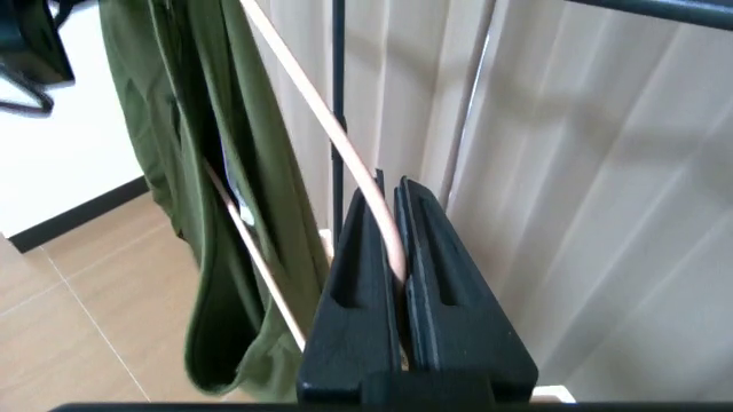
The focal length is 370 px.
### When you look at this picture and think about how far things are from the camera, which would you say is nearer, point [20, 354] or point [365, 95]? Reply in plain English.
Going with point [365, 95].

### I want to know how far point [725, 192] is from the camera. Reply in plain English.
I'd say 51.0 cm.

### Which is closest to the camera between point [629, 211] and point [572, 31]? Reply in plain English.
The closer one is point [572, 31].

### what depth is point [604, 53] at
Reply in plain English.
Depth: 48.5 cm.

